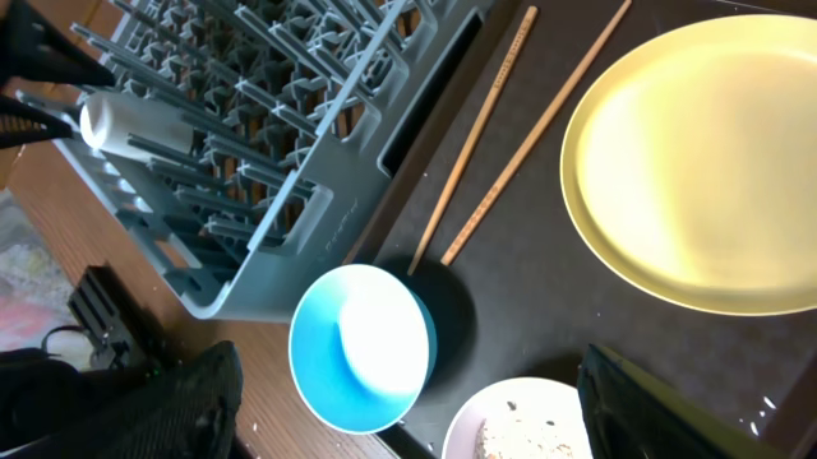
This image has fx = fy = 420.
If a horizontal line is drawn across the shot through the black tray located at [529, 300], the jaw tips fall below it.
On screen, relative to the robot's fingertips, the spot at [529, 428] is lower.
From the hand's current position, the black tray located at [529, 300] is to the right.
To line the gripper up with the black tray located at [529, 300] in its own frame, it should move 3.5 in to the right and 4.0 in down.
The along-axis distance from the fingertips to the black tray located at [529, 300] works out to 7.1 in.
